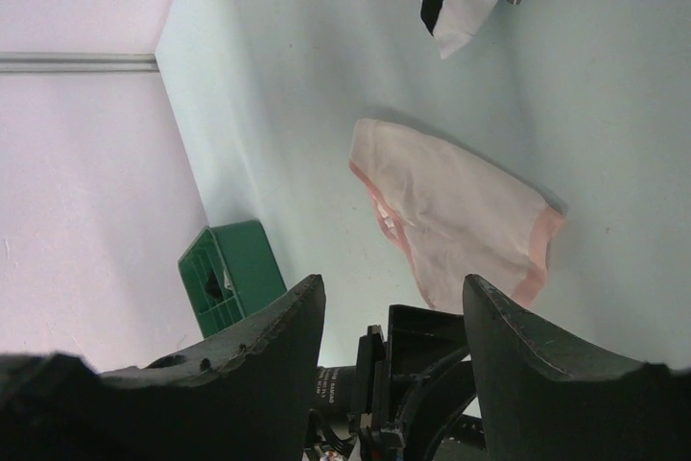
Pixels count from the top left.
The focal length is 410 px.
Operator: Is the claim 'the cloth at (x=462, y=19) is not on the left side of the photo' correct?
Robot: Yes.
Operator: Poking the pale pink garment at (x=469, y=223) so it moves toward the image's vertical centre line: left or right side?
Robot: Right.
